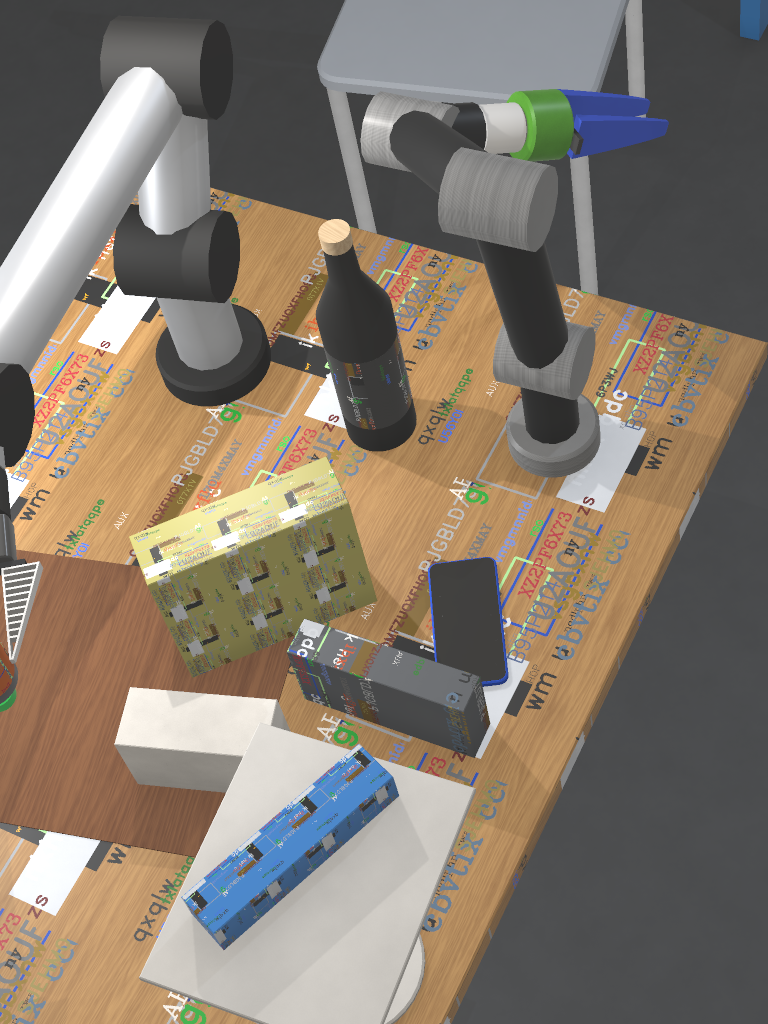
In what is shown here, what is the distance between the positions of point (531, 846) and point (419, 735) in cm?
14.9

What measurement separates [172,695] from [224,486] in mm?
307

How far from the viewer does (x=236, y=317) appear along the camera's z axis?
198.7cm

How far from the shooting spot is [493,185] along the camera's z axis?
4.824ft

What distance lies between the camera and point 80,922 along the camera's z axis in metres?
1.653

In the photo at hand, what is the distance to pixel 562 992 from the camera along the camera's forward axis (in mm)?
2379

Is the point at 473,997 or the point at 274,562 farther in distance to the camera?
the point at 473,997

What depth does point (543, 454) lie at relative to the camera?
1.825 meters

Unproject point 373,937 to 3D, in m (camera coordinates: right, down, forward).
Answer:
(-0.008, 0.331, 1.400)

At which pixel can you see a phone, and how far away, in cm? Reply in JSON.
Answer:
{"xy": [468, 618], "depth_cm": 176.2}

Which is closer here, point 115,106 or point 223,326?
point 115,106

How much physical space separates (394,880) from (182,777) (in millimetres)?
333

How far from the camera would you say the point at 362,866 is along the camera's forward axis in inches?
56.47

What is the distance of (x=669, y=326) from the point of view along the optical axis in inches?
76.23

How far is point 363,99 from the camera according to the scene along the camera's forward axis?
337.2 centimetres

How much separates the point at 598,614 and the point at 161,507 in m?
0.480

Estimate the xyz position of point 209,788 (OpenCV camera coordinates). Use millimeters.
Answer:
(-165, 261, 1700)

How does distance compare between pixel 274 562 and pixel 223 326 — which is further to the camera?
pixel 223 326
